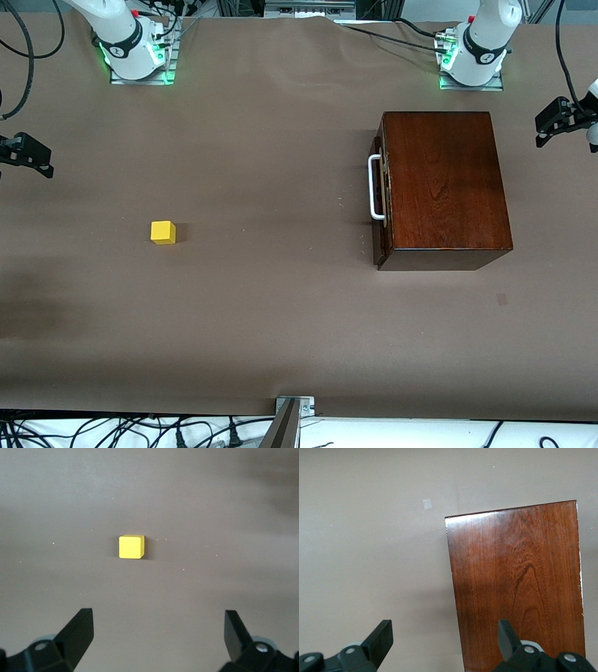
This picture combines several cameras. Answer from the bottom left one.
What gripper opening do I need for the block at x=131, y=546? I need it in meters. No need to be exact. 0.06 meters
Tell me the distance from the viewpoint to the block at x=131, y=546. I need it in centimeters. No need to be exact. 50 centimeters
